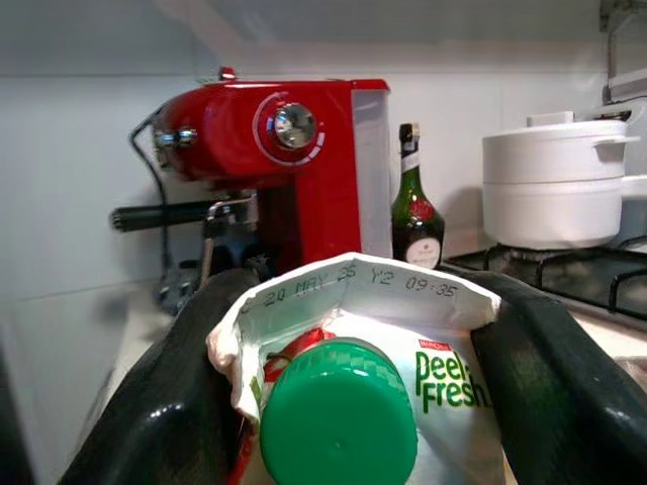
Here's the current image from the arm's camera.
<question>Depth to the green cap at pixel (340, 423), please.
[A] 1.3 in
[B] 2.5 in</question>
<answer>B</answer>
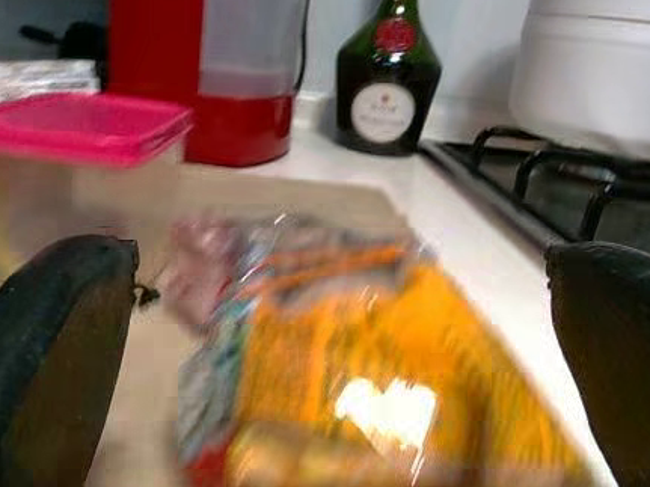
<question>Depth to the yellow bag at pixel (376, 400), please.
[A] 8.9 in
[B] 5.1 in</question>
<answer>B</answer>
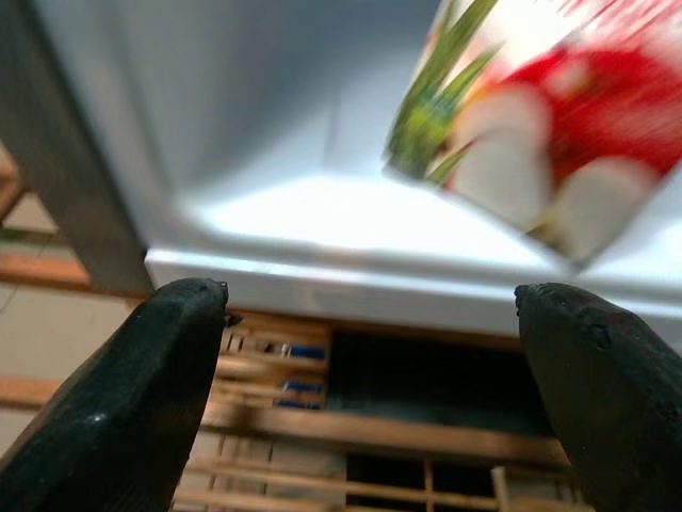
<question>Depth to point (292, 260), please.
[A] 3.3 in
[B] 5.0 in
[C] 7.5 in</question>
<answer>B</answer>
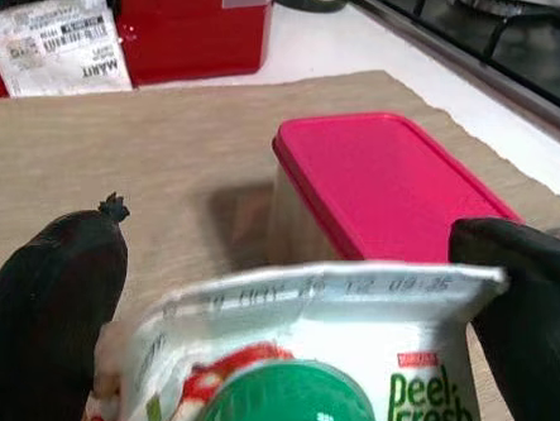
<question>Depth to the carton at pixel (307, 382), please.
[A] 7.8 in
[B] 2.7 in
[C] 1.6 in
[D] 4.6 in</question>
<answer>B</answer>
